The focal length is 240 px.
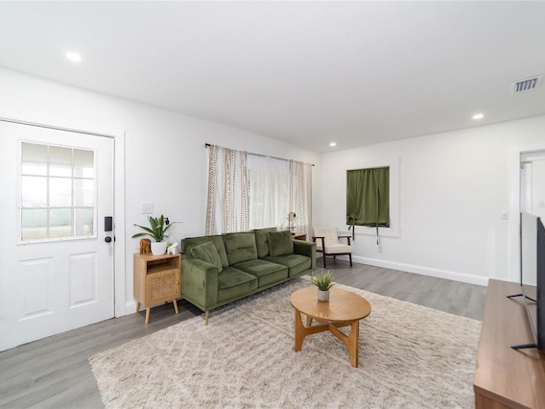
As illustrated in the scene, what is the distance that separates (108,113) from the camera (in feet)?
9.16

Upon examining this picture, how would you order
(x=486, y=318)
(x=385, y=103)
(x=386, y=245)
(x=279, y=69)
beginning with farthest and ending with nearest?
(x=386, y=245)
(x=385, y=103)
(x=279, y=69)
(x=486, y=318)

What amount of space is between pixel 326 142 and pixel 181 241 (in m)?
3.44

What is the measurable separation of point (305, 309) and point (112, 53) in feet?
8.99

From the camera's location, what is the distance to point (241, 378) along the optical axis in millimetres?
1854

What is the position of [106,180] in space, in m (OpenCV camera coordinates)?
(-1.95, -0.29, 2.78)

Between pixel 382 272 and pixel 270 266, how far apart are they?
2514 mm

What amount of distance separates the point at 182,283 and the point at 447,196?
4.58 m

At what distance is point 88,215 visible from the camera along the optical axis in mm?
2680

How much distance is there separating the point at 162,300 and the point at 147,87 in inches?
95.4

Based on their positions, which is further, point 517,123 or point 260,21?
point 517,123

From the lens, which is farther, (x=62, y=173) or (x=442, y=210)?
(x=442, y=210)

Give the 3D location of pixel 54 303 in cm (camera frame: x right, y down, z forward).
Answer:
(-225, 102, 244)

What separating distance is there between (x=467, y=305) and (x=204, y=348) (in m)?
3.32

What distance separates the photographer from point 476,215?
4.10 m

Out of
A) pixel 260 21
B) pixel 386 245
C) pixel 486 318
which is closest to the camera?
pixel 486 318

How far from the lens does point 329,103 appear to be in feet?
10.1

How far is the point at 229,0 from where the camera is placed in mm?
1493

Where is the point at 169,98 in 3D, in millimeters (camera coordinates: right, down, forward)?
(-1252, -1284, 2895)

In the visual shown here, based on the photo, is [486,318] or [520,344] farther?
[486,318]

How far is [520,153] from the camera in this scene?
375 cm

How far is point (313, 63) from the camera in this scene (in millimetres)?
2197

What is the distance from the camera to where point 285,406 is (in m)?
1.61
